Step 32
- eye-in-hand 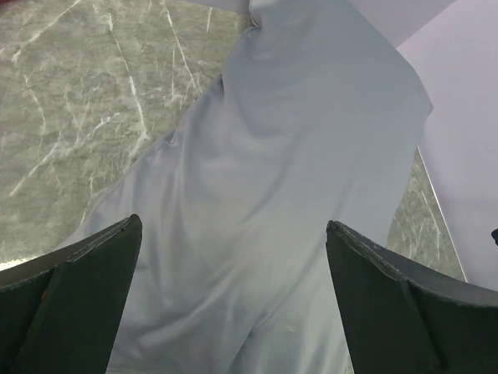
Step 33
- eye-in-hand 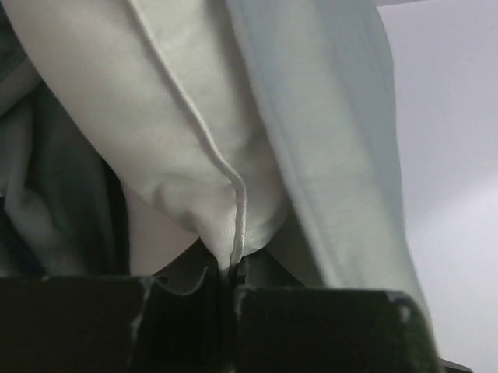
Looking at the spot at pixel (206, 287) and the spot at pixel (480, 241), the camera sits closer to the spot at pixel (206, 287).
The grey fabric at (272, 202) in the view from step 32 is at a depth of 30.5 centimeters.
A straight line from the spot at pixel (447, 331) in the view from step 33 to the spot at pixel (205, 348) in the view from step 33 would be 85.4 centimeters long.
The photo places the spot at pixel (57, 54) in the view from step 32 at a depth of 43.7 centimeters.
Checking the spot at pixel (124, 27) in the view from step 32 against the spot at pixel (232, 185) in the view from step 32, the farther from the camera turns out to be the spot at pixel (124, 27) in the view from step 32.
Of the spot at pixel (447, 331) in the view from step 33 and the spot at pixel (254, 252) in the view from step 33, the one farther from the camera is the spot at pixel (447, 331) in the view from step 33.
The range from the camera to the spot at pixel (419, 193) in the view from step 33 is 72.0 centimeters.
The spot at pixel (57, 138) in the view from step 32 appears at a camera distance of 40.5 centimeters.
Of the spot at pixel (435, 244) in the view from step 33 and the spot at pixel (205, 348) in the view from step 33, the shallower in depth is the spot at pixel (205, 348) in the view from step 33.
